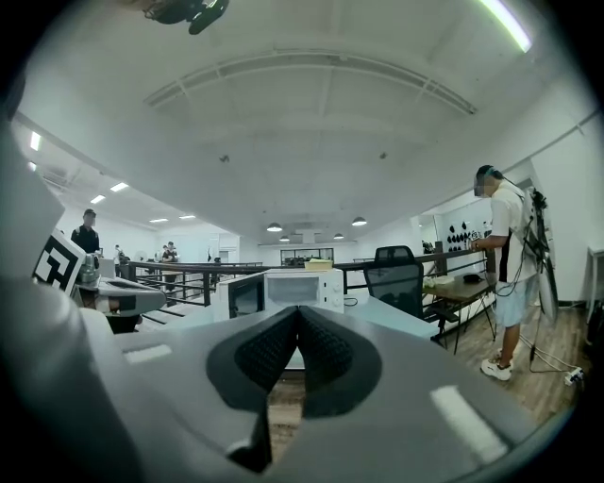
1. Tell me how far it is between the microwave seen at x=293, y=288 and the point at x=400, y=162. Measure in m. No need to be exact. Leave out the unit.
4.1
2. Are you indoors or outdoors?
Indoors
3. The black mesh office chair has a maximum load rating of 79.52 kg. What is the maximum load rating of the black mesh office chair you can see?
79.52 kg
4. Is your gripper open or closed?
Your gripper is closed, with its fingertips touching.
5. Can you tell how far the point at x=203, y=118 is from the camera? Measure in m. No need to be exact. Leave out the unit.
1.8
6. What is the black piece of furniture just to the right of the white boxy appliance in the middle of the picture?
It is an office chair with a black mesh back.
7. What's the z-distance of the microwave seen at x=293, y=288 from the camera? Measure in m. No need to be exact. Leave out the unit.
1.0
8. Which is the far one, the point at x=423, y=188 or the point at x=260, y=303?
point at x=423, y=188
